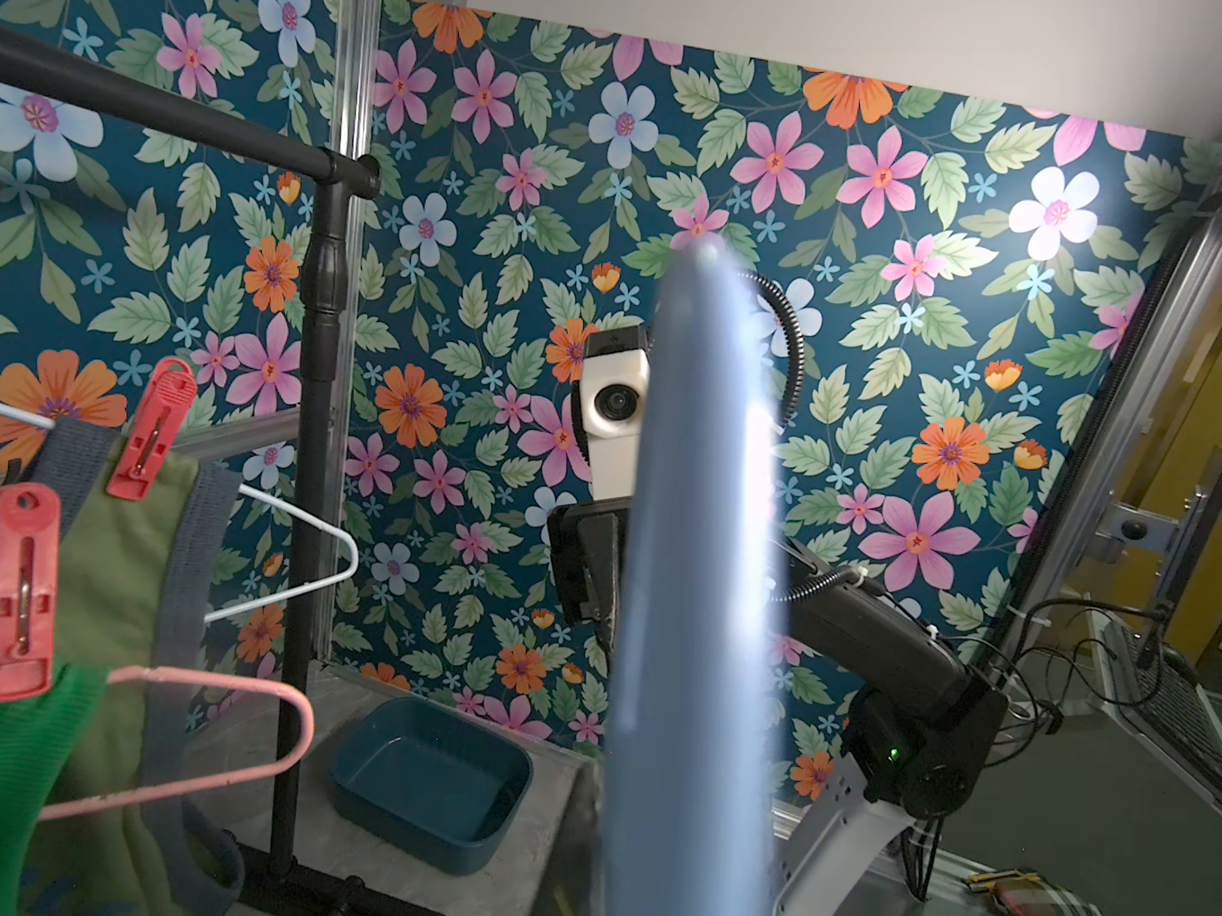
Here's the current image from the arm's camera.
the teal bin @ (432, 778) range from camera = 78.5 cm
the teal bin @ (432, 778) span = 24.9 cm
